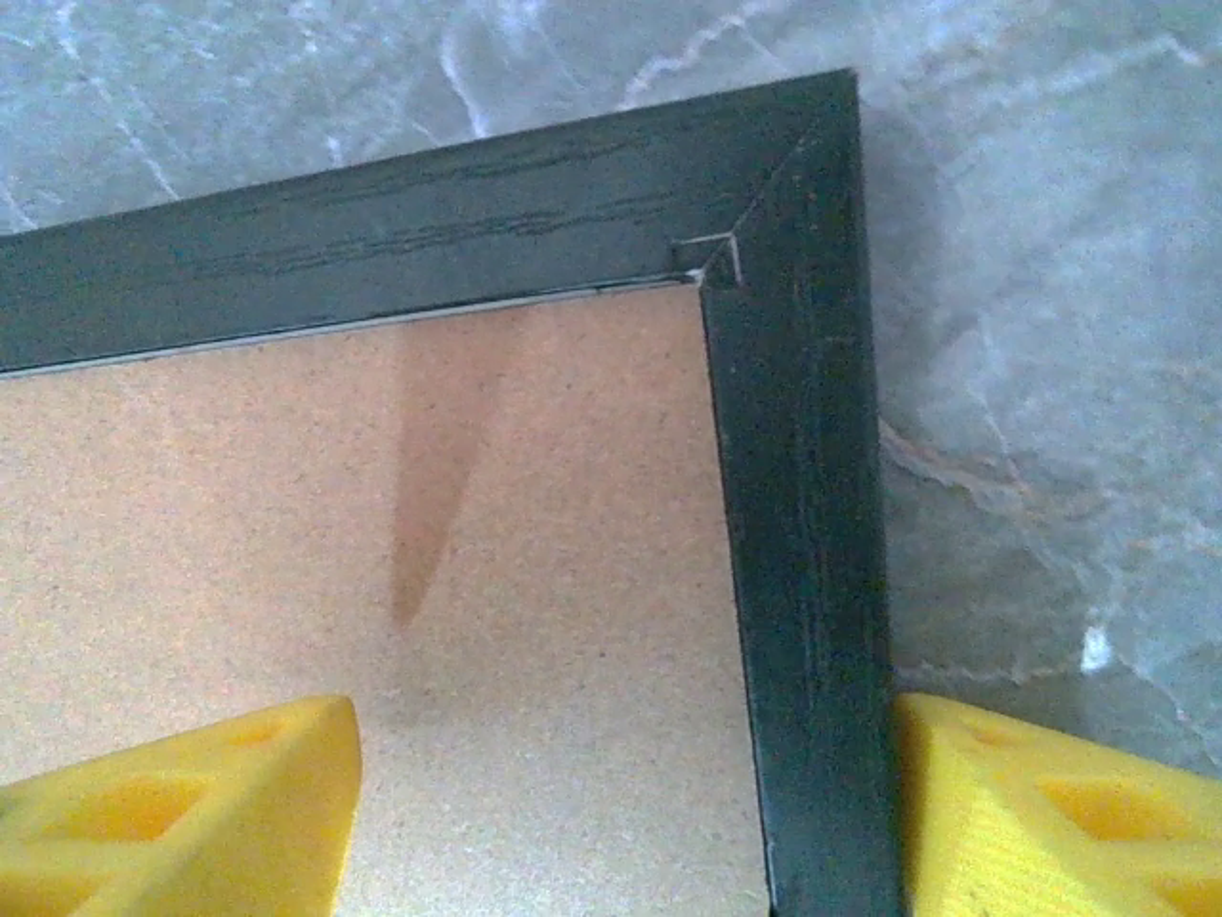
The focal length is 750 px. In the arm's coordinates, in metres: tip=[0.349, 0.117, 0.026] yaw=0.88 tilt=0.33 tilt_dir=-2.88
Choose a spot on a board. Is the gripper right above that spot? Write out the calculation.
Board: pixel (384, 518)
Going straight down, the gripper lands at: (636, 698)
Offset right in the image ≈ -0.036 m
Offset up in the image ≈ 0.023 m
Image right, in the arm's axes = (cos(yaw), sin(yaw)) = (cos(0.88), sin(0.88)) = (0.637, 0.771)
Image up, in the arm's axes = (-sin(yaw), cos(yaw)) = (-0.771, 0.637)
Move = offset right × image right + offset up × image up = -0.036 × (0.637, 0.771) + 0.023 × (-0.771, 0.637) = (-0.041, -0.013) m
Goal = tip + move = (0.349, 0.117) + (-0.041, -0.013) = (0.308, 0.104) m
Length of the move = √((-0.041)² + (-0.013)²) = 0.043 m
Lined up (within 0.02 m)? 0.043 ≥ 0.02, so no
